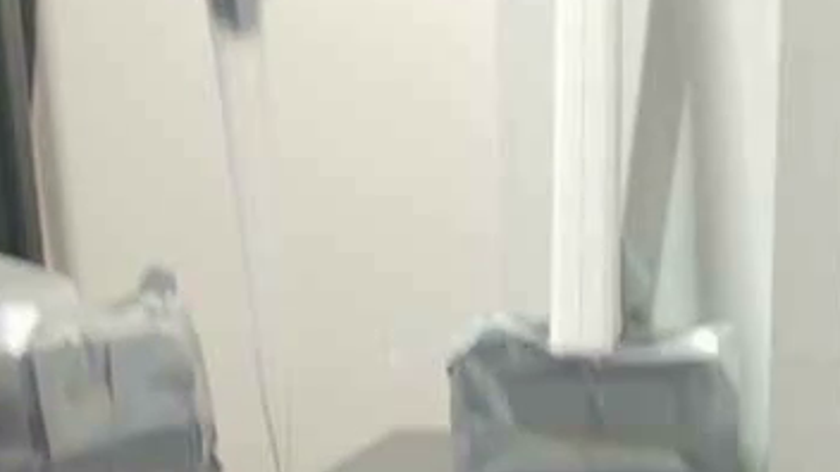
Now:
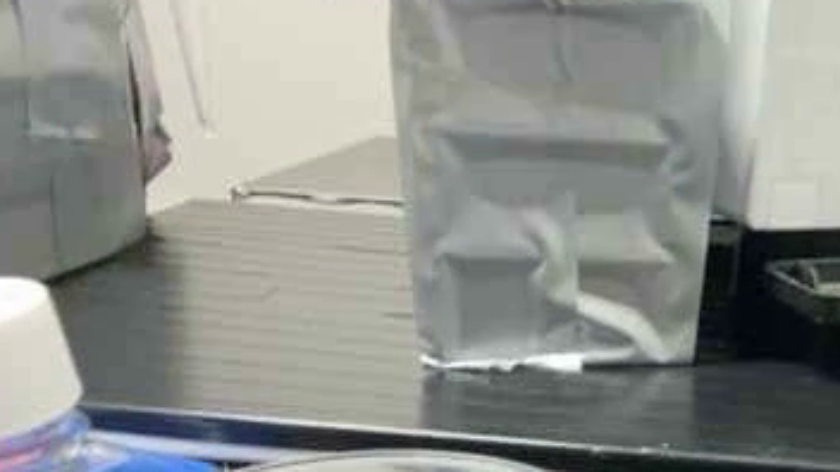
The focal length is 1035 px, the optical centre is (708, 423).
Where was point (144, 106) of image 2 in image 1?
[204, 443]
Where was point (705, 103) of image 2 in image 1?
[722, 441]
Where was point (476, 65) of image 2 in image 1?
[523, 423]
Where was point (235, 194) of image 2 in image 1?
out of view
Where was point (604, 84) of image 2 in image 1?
[634, 429]
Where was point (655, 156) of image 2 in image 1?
out of view
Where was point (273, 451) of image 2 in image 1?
out of view
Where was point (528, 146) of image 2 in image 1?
out of view
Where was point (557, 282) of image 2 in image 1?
out of view
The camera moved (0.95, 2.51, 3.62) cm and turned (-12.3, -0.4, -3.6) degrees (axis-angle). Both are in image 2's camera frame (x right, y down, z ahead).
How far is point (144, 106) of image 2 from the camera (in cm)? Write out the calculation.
In image 1: (204, 443)
Lens distortion: too large to triangulate
Depth ≈ 44.0 cm
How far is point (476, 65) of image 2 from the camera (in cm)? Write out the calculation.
In image 1: (523, 423)
Lens distortion: small
With the camera's turn undone = (523, 423) rotated by (12.3, 0.4, 3.6) degrees = (533, 186)
Shift in y = 186 - 65 = 121 px
Pixels from centre = 186 - 423 = -237 px
Depth = (focal length × move down - pixels from centre × move ahead) / shift = (1035 × 2.51 - (-237) × 3.62) / 121 = (2597.85 - (-857.94)) / 121 = 3455.79 / 121 = 28.6 cm
